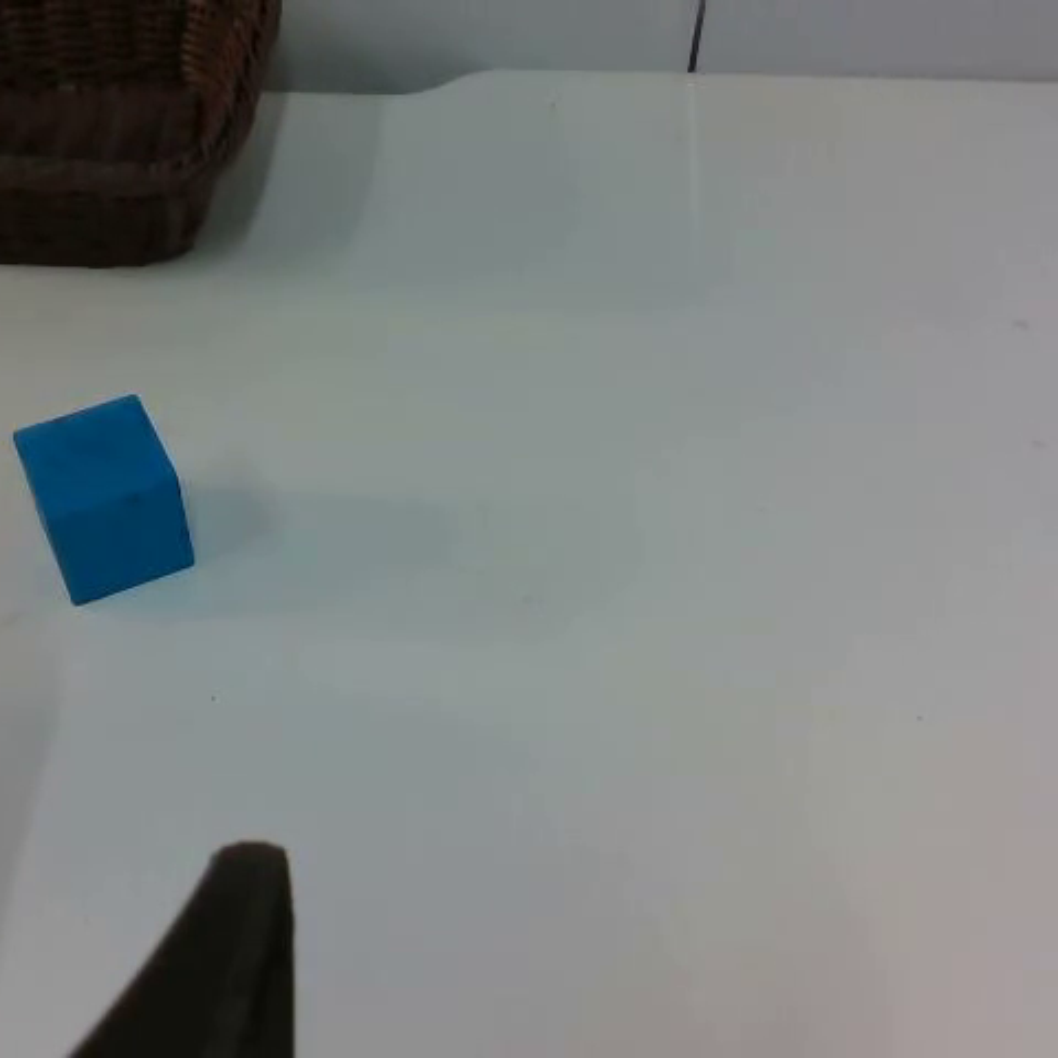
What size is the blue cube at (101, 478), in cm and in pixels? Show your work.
Actual size ≈ 6.6 cm
Opposite edges: (79, 413), (137, 582)
Size in pixels = √((137 − 79)² + (582 − 413)²) = 179 px
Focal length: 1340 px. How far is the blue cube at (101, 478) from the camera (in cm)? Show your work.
Depth = focal length × actual size / size in pixels = 1340 × 6.6 / 179 = 49.4 cm
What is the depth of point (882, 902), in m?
0.41
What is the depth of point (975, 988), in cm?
39.5
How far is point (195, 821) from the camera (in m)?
0.44
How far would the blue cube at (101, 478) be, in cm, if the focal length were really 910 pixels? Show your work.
Depth = focal length × actual size / size in pixels = 910 × 6.6 / 179 = 33.6 cm
